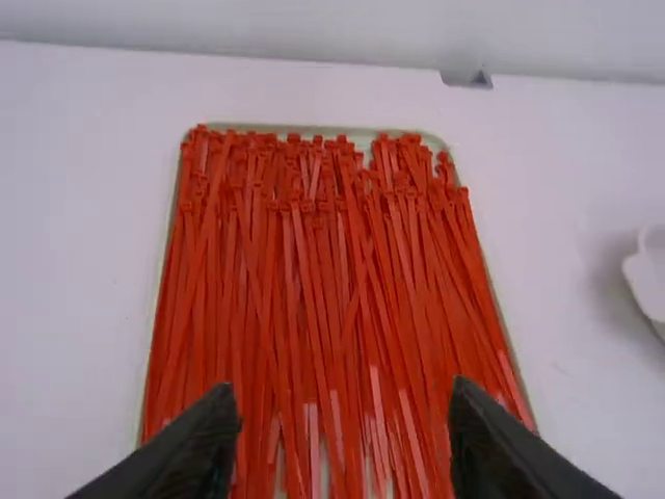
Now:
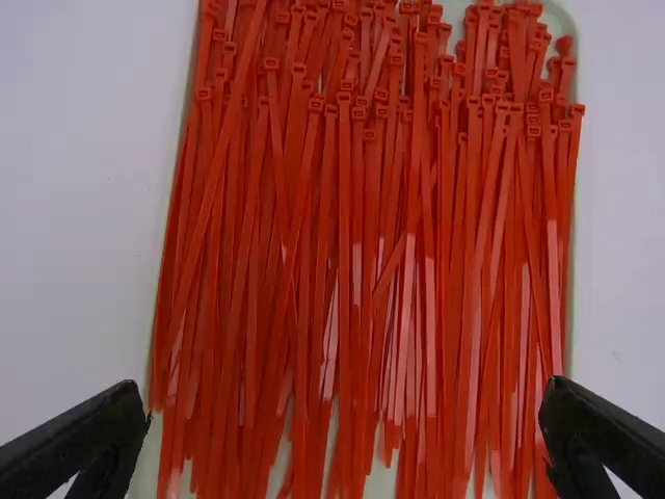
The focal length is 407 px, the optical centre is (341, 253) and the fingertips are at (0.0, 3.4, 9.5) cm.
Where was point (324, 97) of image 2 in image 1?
[278, 201]
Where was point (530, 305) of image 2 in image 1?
[467, 317]
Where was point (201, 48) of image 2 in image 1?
[182, 180]
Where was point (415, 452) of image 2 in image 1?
[407, 480]
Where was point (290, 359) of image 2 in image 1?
[275, 407]
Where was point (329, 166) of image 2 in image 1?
[289, 247]
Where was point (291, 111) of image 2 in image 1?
[254, 212]
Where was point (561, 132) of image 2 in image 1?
[457, 204]
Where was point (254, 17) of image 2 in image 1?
[220, 157]
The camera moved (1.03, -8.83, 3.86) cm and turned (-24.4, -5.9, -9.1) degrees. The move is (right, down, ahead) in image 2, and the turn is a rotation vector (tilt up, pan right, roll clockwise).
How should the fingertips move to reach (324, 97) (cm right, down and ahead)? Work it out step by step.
Same point in image 1: (278, 201)
Lens distortion: small
Without the rotation = (278, 201) rotated by (24.4, 5.9, 9.1) degrees = (340, -4)
Disparity in y = -4 - 97 = -101 px
Pixels from centre = -4 - 253 = -257 px
Depth = (focal length * move down - pixels from centre * move ahead) / disparity = (407 * (-8.83) - (-257) * 3.86) / (-101) = (-3593.81 - (-992.02)) / (-101) = -2601.79 / (-101) = 25.8 cm
Right of the camera = (x - centre x) * depth / focal length = (324 - 341) * 25.8 / 407 = -1.1 cm
Down from the camera = (y - centre y) * depth / focal length = (97 - 253) * 25.8 / 407 = -9.9 cm
Offset = (right, down, depth) - fingertips = (-1.1, -9.9, 25.8) - (0.0, 3.4, 9.5) = (-1.1, -13.3, 16.3) cm
If I closed now, would that point be between the fingertips? no
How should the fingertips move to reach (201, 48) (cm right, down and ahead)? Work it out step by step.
Same point in image 1: (182, 180)
Lens distortion: small
Without the rotation = (182, 180) rotated by (24.4, 5.9, 9.1) degrees = (233, -47)
Disparity in y = -47 - 48 = -95 px
Pixels from centre = -47 - 253 = -300 px
Depth = (focal length * move down - pixels from centre * move ahead) / disparity = (407 * (-8.83) - (-300) * 3.86) / (-95) = (-3593.81 - (-1158)) / (-95) = -2435.81 / (-95) = 25.6 cm
Right of the camera = (x - centre x) * depth / focal length = (201 - 341) * 25.6 / 407 = -8.8 cm
Down from the camera = (y - centre y) * depth / focal length = (48 - 253) * 25.6 / 407 = -12.9 cm
Offset = (right, down, depth) - fingertips = (-8.8, -12.9, 25.6) - (0.0, 3.4, 9.5) = (-8.8, -16.3, 16.1) cm
If I closed now, would that point be between the fingertips? no
